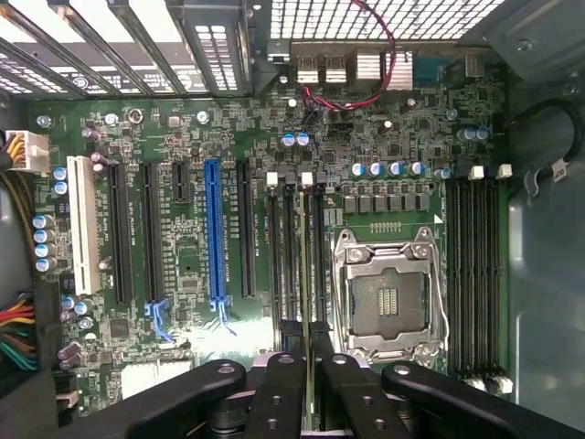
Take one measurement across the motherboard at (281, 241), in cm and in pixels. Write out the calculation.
Actual size ≈ 31.3 cm
Edge pixels: (42, 259), (505, 226)
Size in the image = √((505 - 42)² + (259 - 226)²) = 464 px
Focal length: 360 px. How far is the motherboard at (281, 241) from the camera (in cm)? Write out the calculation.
Distance = focal length × actual size / size in the image = 360 × 31.3 / 464 = 24.3 cm
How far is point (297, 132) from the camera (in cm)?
24.3
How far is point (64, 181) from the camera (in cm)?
22.7
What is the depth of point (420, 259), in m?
0.249
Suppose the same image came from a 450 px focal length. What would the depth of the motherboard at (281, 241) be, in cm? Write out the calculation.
Distance = focal length × actual size / size in the image = 450 × 31.3 / 464 = 30.4 cm
